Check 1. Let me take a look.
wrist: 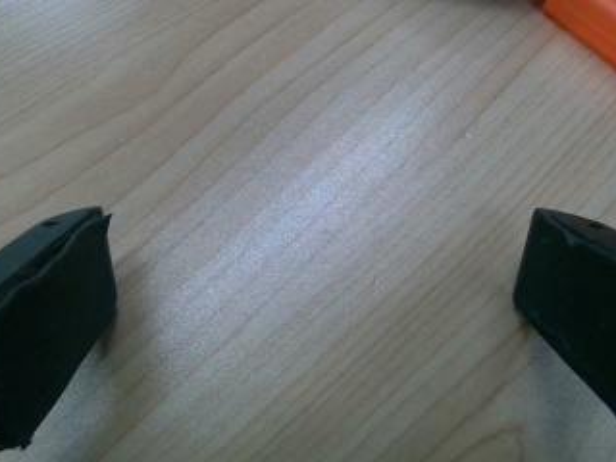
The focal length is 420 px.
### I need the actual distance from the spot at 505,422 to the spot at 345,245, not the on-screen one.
5.0 centimetres.

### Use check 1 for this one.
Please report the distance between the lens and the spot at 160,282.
9.5 centimetres.

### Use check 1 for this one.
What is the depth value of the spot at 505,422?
8.9 centimetres.

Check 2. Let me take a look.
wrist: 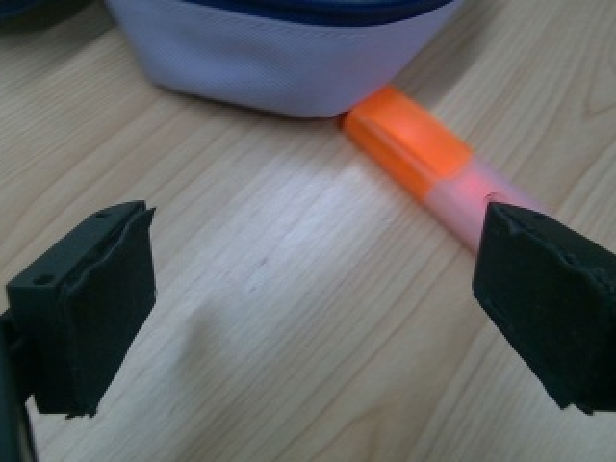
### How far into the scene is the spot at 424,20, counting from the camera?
13.7 centimetres.

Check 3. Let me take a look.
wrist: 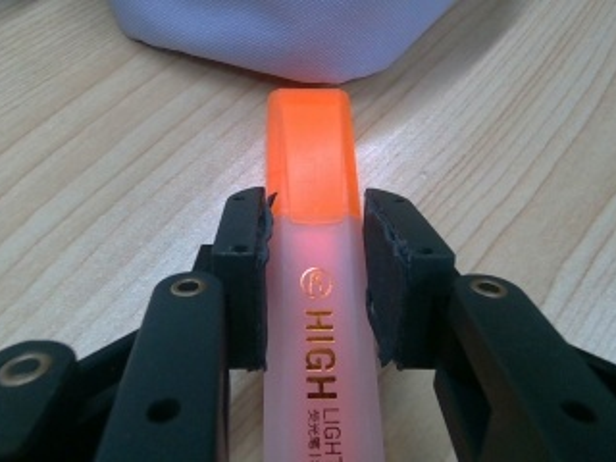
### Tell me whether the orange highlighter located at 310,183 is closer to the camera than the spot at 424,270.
No.

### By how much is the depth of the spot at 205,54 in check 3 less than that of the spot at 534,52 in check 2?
5.5 centimetres.

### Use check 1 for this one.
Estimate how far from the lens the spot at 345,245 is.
10.2 centimetres.

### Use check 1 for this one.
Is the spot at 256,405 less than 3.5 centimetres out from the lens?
No.

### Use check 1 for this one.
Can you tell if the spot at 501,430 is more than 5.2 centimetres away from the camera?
Yes.

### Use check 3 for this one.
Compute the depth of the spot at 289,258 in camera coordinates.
9.4 centimetres.

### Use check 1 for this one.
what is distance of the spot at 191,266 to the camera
9.7 centimetres.

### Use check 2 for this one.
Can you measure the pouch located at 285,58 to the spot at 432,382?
10.9 centimetres.

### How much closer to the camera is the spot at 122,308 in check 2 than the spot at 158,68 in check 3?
4.9 centimetres.

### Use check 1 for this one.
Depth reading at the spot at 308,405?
8.7 centimetres.

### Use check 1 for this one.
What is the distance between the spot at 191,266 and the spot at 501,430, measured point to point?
7.6 centimetres.

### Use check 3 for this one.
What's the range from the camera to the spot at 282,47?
11.5 centimetres.

